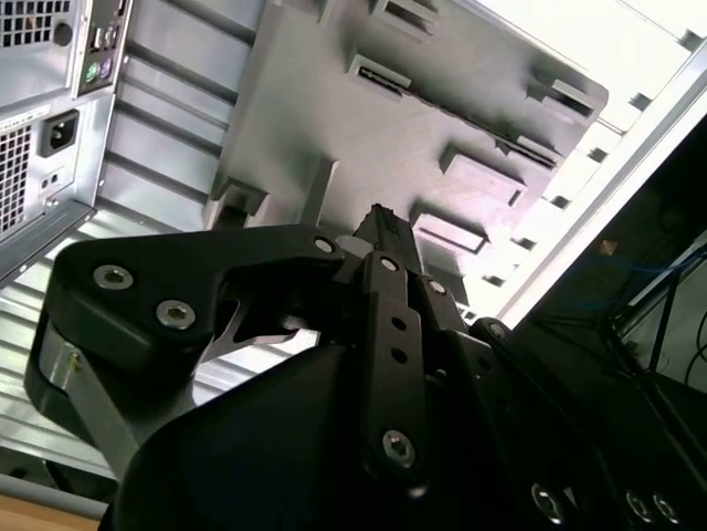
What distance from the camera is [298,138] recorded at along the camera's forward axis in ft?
0.97

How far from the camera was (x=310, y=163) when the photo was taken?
304mm

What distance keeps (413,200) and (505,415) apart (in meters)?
0.24

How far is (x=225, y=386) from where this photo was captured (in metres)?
0.44

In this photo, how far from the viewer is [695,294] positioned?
120.9 centimetres

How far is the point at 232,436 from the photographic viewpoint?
6.4cm

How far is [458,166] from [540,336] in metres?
1.23

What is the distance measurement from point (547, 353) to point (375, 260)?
4.764 ft

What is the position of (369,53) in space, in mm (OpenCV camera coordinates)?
(11, -127, 266)

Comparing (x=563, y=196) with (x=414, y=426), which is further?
(x=563, y=196)

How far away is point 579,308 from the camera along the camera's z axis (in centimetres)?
132.2

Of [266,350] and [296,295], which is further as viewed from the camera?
[266,350]

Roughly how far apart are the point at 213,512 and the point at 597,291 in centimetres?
145.0

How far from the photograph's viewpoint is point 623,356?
116.8cm

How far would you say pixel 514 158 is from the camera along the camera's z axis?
27.4 cm

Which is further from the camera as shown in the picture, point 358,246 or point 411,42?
point 411,42

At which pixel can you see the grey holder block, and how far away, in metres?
(365, 133), 0.291 metres

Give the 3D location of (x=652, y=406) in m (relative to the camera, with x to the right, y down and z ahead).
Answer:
(0.742, 0.357, 1.070)
